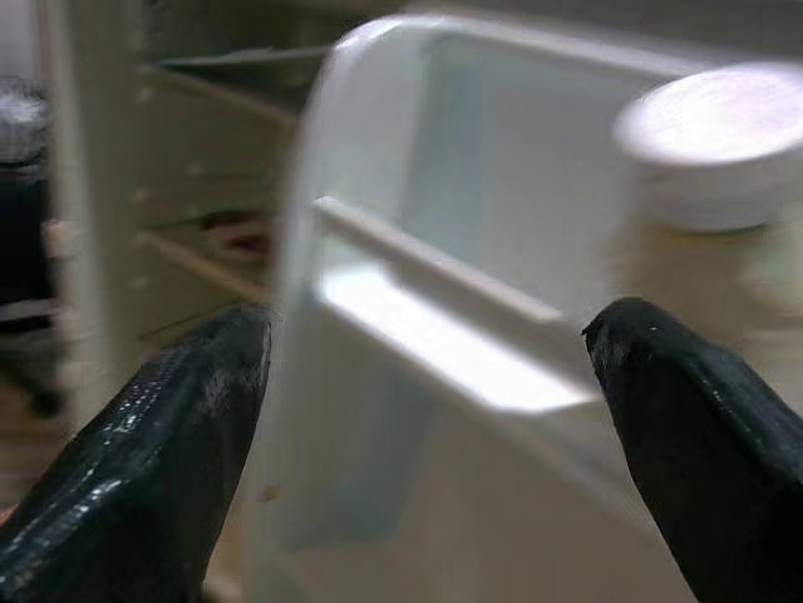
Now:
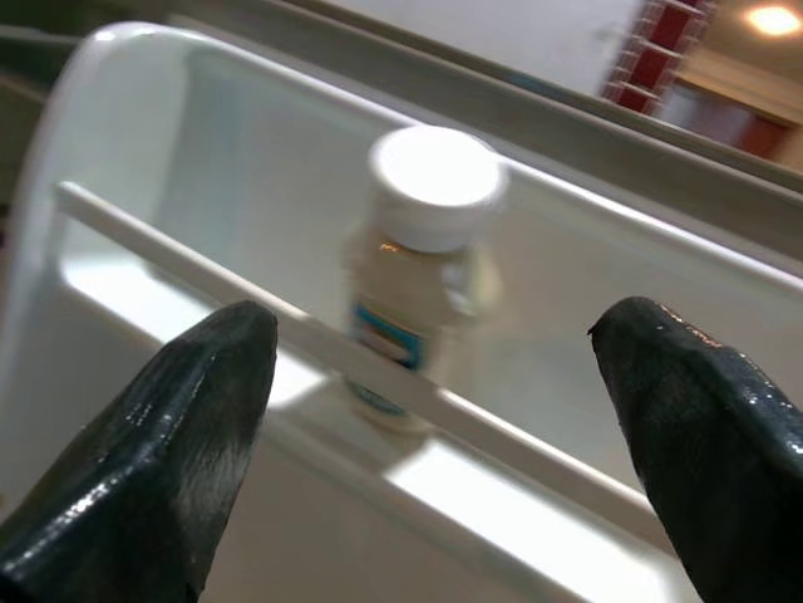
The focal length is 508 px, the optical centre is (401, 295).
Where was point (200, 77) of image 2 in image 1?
[441, 66]
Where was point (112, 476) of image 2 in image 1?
on the gripper
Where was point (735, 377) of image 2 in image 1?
on the gripper
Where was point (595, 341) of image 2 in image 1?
on the gripper
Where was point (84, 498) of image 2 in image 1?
on the gripper
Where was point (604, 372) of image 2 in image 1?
on the gripper
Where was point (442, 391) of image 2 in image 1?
hidden
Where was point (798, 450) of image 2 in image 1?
on the gripper
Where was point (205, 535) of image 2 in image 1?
on the gripper
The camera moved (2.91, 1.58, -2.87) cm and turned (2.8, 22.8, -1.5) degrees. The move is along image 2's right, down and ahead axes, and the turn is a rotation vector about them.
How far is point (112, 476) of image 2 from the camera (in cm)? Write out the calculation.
Match in image 1: it moves with the camera, so can't triangulate
Depth ≈ 5.6 cm
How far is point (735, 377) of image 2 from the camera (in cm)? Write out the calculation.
Match in image 1: it moves with the camera, so can't triangulate
Depth ≈ 6.7 cm
